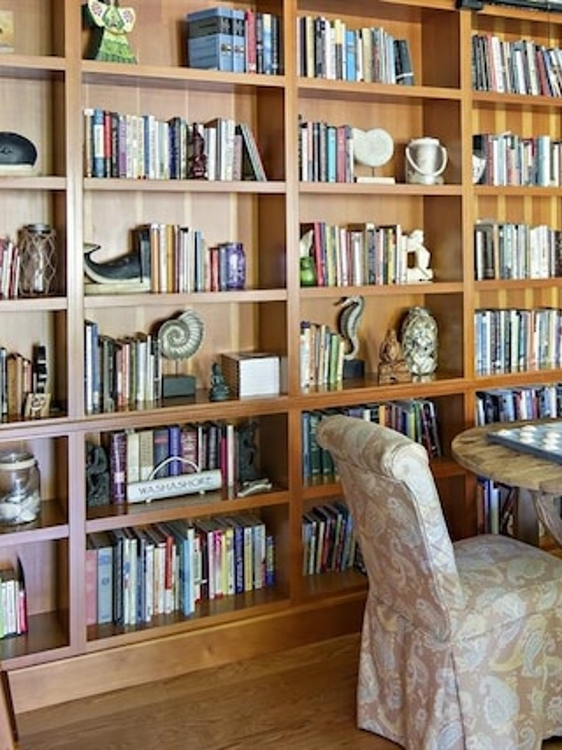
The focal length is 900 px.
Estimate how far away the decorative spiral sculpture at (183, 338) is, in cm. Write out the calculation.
Edge pixels: (181, 311), (181, 360)
Actual size ≈ 16.0 cm
Apparent size = 360 − 311 = 49 px
Distance = focal length × actual size / apparent size = 900 × 16.0 / 49 = 293.9 cm
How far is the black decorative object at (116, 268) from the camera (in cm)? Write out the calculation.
Edge pixels: (83, 268), (148, 268)
Actual size ≈ 20.1 cm
Apparent size = 148 − 83 = 65 px
Distance = focal length × actual size / apparent size = 900 × 20.1 / 65 = 278.3 cm
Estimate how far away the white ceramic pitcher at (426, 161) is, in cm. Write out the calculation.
Edge pixels: (426, 137), (426, 184)
Actual size ≈ 16.9 cm
Apparent size = 184 − 137 = 47 px
Distance = focal length × actual size / apparent size = 900 × 16.9 / 47 = 323.6 cm
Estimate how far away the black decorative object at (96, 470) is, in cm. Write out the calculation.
Edge pixels: (97, 442), (98, 506)
Actual size ≈ 19.4 cm
Apparent size = √((98 − 97)² + (506 − 442)²) = 64 px
Distance = focal length × actual size / apparent size = 900 × 19.4 / 64 = 272.8 cm
